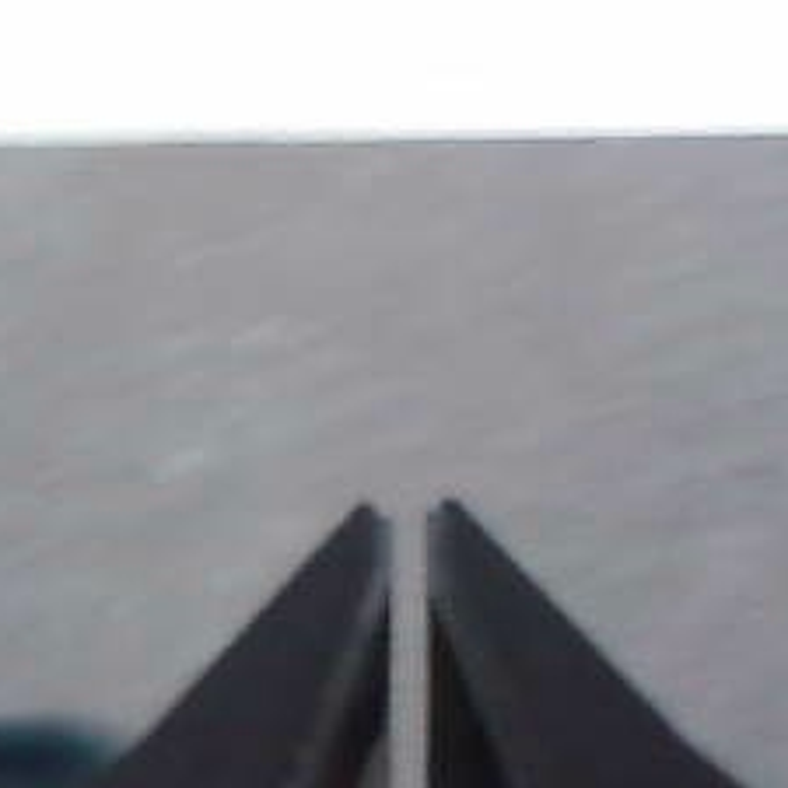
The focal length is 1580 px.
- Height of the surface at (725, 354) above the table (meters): 0.000
